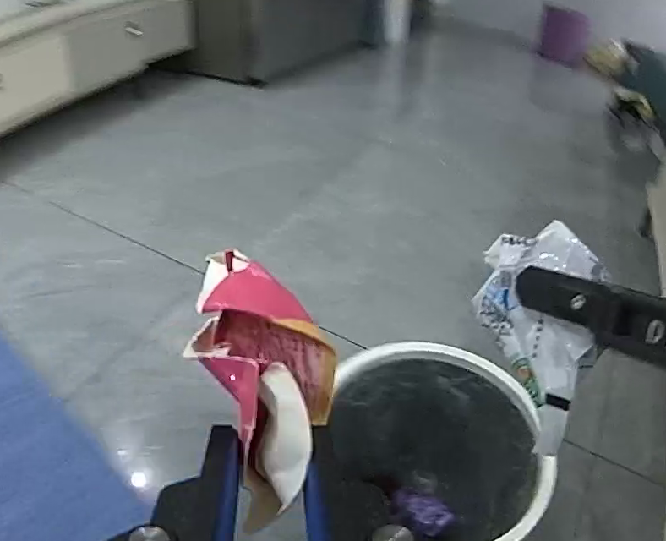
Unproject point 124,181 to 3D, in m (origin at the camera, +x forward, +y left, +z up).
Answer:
(1.281, 0.544, 0.242)

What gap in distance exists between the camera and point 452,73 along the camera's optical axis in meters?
2.305

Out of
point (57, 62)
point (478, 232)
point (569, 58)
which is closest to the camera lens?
point (478, 232)

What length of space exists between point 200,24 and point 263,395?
200.8 centimetres

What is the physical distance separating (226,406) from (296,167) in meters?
0.792

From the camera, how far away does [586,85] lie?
2.567m

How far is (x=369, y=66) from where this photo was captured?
87.47 inches

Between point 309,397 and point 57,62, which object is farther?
point 57,62

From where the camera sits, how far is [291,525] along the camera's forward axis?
62.4 cm

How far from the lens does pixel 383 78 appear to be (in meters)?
2.102

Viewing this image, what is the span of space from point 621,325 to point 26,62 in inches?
62.94

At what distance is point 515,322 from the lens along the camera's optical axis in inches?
9.01

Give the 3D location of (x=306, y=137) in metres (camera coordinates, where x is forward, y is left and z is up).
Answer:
(1.552, 0.076, 0.407)

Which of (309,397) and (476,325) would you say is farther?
(476,325)

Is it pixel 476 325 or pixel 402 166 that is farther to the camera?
pixel 402 166

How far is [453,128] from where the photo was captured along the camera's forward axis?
1723 millimetres

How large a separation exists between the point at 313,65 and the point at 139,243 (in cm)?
143.7

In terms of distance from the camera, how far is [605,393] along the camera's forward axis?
85.2 cm

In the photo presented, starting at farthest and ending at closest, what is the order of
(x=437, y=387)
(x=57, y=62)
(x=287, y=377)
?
1. (x=57, y=62)
2. (x=437, y=387)
3. (x=287, y=377)

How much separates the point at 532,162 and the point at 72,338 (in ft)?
4.676

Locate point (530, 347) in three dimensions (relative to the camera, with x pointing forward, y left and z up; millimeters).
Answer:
(217, -88, -33)

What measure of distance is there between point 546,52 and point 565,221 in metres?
2.171

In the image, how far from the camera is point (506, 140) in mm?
1711
